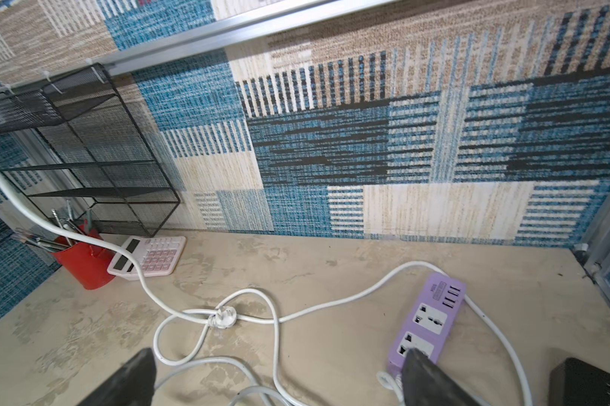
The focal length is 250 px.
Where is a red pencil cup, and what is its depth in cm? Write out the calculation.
Location: (85, 259)
Endpoints: (73, 244), (109, 281)
Apparent size = √((109 − 73)² + (281 − 244)²) = 52 px
Physical size ≈ 11.0 cm
Depth = focal length × physical size ÷ apparent size = 250 × 11.0 ÷ 52 = 52.9 cm
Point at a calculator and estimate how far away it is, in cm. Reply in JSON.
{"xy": [157, 251], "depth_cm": 61.9}
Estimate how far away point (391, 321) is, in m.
0.385
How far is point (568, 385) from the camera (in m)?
0.263
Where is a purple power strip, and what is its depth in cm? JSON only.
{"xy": [430, 320], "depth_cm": 34.2}
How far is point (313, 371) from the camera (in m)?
0.357
